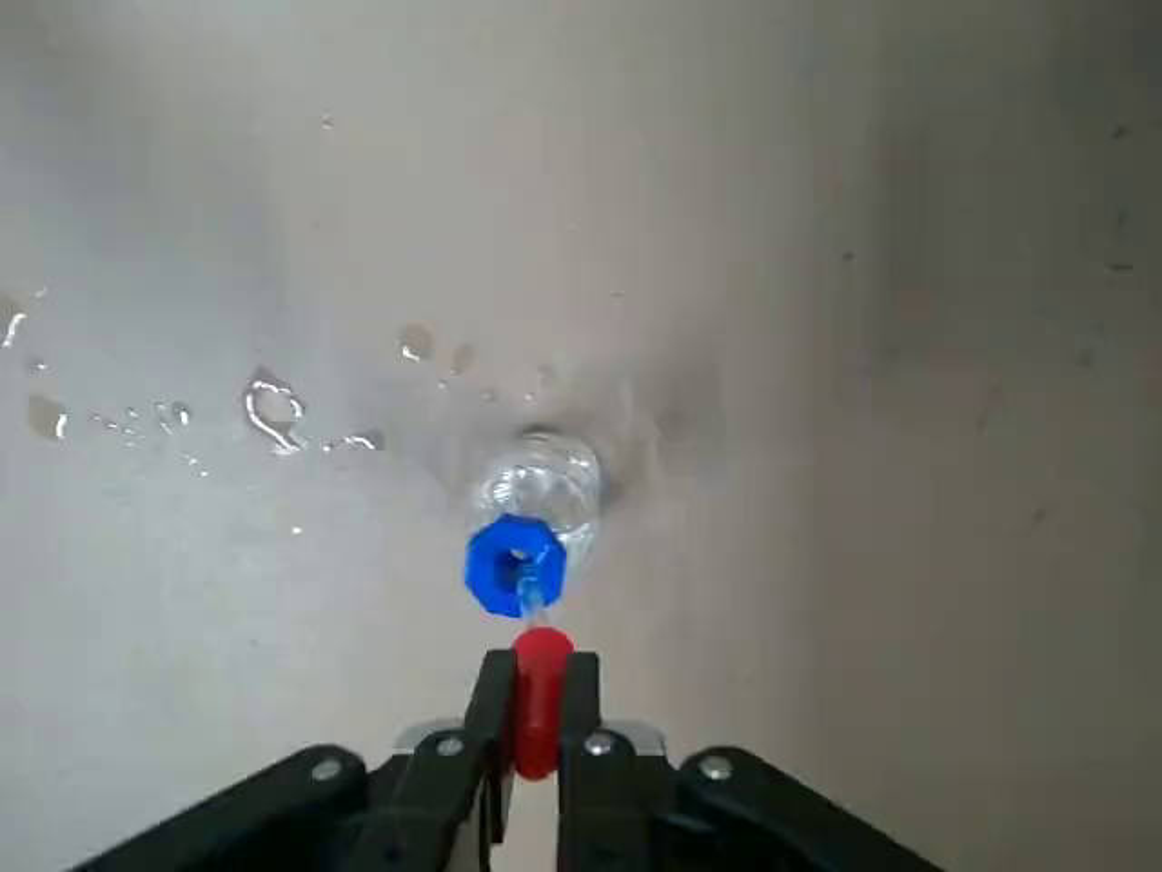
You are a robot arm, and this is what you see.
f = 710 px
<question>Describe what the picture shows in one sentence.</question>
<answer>A black gripper holds a red-bulbed dropper over a small clear container with a blue rim, on a plain greyish surface scattered with drops of liquid.</answer>
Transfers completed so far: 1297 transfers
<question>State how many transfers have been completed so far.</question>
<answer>1297 transfers</answer>
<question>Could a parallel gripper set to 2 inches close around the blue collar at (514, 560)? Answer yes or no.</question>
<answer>Yes</answer>
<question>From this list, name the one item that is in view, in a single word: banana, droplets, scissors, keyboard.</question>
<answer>Droplets</answer>
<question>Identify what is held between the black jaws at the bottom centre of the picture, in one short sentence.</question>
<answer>It is a red, rounded rubber-like bulb, apparently the top of a dropper.</answer>
